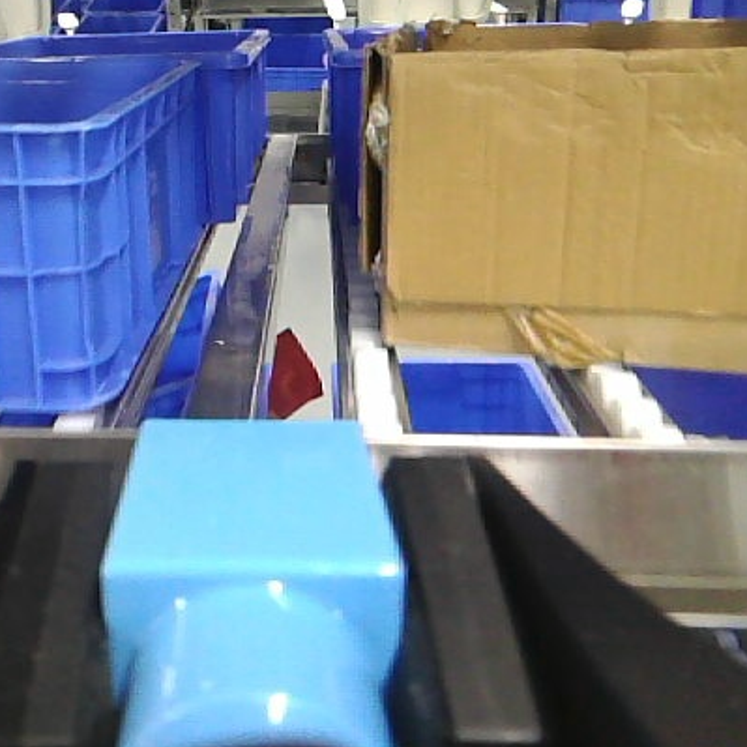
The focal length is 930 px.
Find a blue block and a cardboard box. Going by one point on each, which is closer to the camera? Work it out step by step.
Blue block: pixel (253, 571), depth ~ 8.9 cm
Cardboard box: pixel (641, 178), depth ~ 53.0 cm
Depths: 8.9 < 53.0
Closer: blue block
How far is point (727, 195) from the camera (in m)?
0.528
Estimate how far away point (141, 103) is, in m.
0.569
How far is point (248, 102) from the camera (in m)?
0.939
